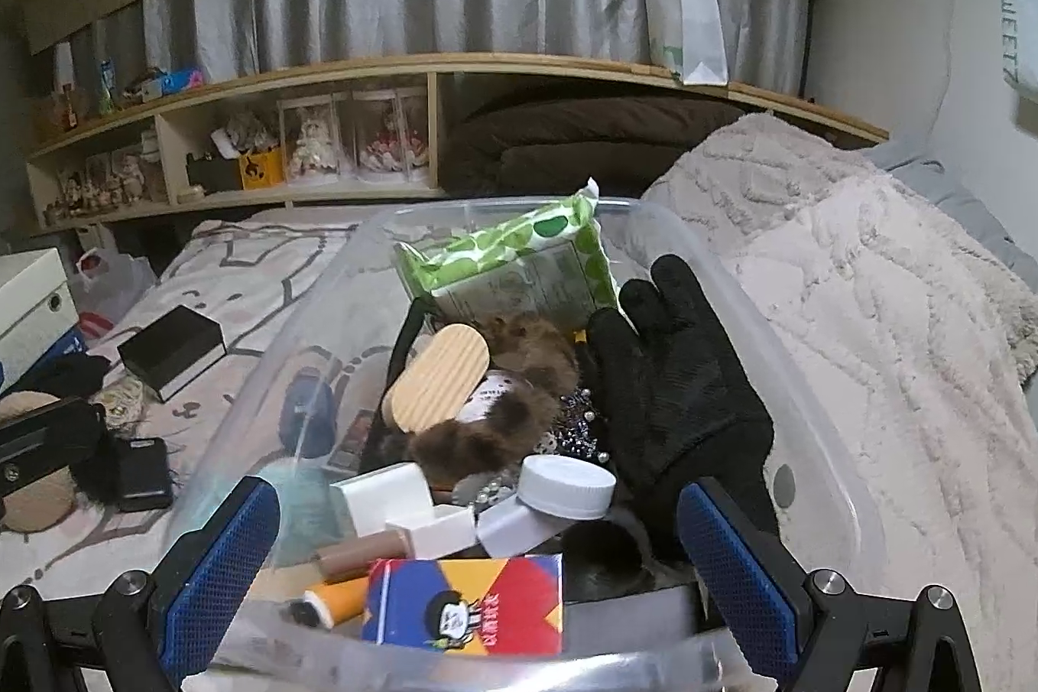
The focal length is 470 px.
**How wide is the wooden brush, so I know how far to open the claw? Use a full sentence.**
To grasp the wooden brush, the gripper must open about 4.5 cm.

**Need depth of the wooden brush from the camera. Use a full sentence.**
The wooden brush has a depth from the camera of 31.1 cm.

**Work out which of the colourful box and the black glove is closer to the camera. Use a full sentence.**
Looking at the colourful box and the black glove, what sits nearer the lens is the colourful box.

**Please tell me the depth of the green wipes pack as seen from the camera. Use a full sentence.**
By my estimate, the green wipes pack is 35.5 cm from the camera.

